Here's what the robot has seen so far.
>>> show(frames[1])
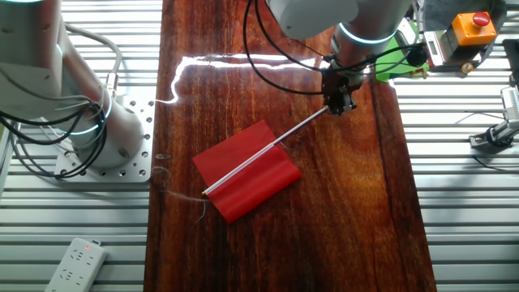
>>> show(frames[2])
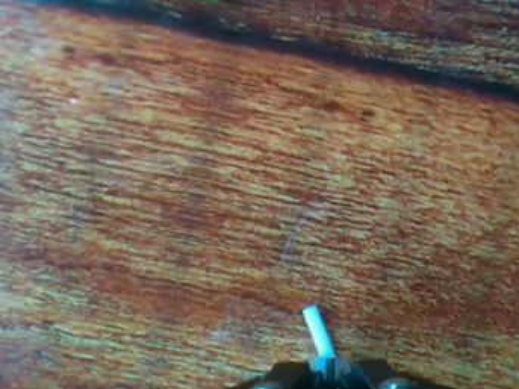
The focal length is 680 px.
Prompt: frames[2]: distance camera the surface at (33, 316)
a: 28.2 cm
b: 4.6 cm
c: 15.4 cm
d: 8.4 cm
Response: a: 28.2 cm

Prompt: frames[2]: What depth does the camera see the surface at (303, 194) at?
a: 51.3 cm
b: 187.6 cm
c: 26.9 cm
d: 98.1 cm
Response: c: 26.9 cm

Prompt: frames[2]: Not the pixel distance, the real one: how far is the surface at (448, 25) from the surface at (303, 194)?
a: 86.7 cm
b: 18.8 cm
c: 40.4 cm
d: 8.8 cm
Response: d: 8.8 cm

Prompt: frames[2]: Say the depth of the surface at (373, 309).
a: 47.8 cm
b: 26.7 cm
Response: b: 26.7 cm

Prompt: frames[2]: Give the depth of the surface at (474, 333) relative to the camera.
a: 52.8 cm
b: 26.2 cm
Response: b: 26.2 cm

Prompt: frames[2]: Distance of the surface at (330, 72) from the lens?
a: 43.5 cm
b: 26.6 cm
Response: b: 26.6 cm

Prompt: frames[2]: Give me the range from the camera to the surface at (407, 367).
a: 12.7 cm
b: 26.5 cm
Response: b: 26.5 cm

